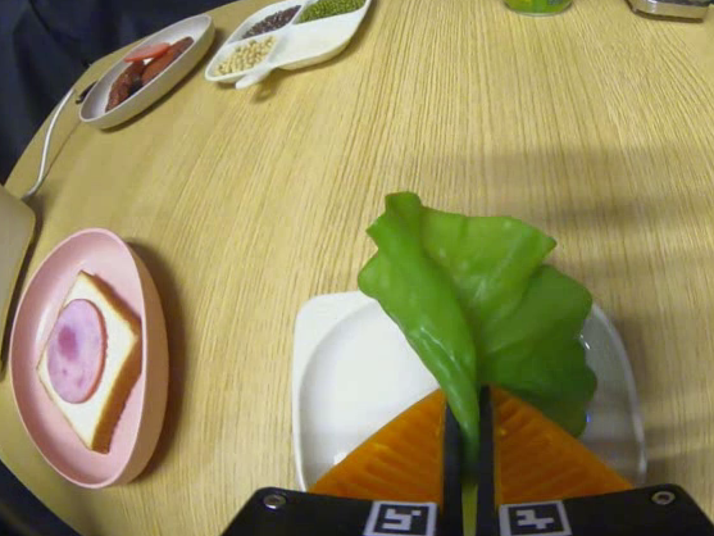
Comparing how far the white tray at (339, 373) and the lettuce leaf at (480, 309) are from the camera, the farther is the white tray.
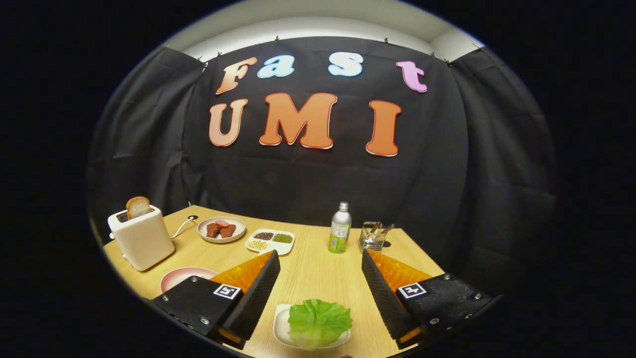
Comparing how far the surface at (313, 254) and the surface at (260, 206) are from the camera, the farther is the surface at (260, 206).
